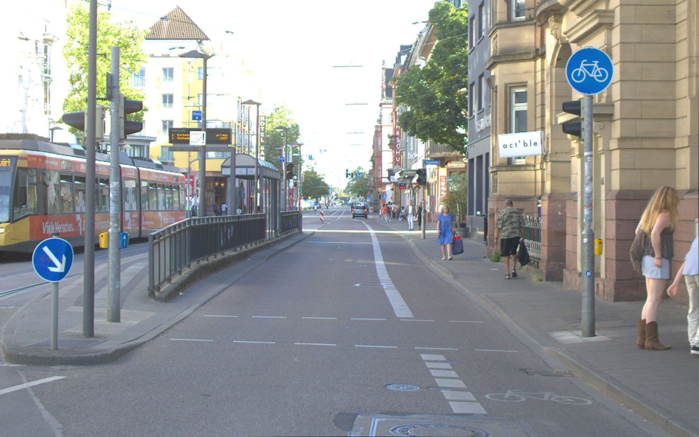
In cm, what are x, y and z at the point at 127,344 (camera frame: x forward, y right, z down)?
(1231, -217, 128)

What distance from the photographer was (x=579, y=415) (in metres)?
9.47

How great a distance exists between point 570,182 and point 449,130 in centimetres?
3512

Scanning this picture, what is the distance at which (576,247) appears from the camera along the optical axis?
23888 mm

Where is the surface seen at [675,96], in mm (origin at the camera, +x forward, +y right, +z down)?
(19891, 5231, -1864)

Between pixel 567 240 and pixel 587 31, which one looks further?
pixel 567 240

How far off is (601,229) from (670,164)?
2816 mm

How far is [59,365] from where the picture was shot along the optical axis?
10.8 metres

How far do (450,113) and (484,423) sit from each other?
5346 cm

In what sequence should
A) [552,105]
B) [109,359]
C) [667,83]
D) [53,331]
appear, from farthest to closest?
[552,105] > [667,83] > [53,331] > [109,359]

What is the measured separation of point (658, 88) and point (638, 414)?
441 inches

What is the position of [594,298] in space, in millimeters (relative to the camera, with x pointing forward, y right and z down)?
(21501, 4259, 1452)

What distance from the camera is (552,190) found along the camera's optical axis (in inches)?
1285

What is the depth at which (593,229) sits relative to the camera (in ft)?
73.7

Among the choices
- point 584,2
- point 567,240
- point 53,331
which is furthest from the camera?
point 567,240

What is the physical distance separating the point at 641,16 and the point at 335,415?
42.4 ft

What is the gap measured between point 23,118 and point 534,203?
48835 mm

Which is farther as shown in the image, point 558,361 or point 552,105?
point 552,105

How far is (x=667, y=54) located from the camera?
1987 centimetres

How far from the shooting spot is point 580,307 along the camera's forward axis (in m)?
20.5

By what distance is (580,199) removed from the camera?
26328 mm

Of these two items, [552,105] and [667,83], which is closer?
[667,83]

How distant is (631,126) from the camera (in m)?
19.9
